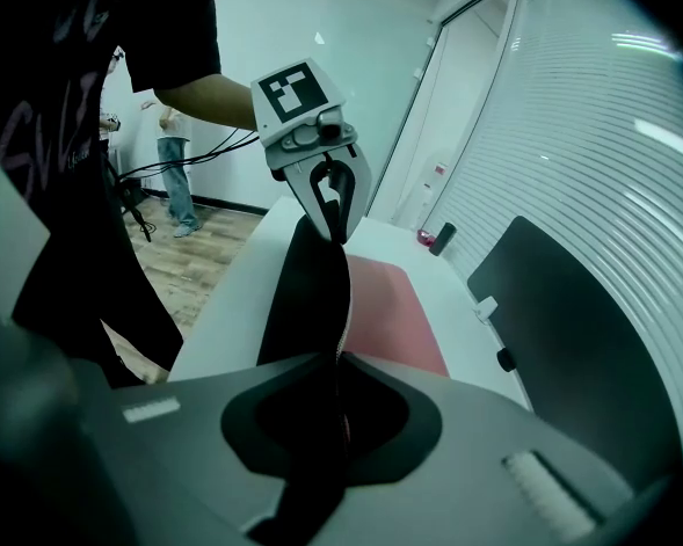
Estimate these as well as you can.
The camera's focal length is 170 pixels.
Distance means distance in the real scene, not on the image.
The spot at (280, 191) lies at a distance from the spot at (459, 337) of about 2.039 m.
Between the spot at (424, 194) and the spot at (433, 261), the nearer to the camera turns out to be the spot at (433, 261).
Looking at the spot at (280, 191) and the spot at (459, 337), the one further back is the spot at (280, 191).
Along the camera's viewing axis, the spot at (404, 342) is 0.255 m out.
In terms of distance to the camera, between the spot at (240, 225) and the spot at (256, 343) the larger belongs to the spot at (240, 225).
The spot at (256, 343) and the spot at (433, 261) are 0.535 m apart.
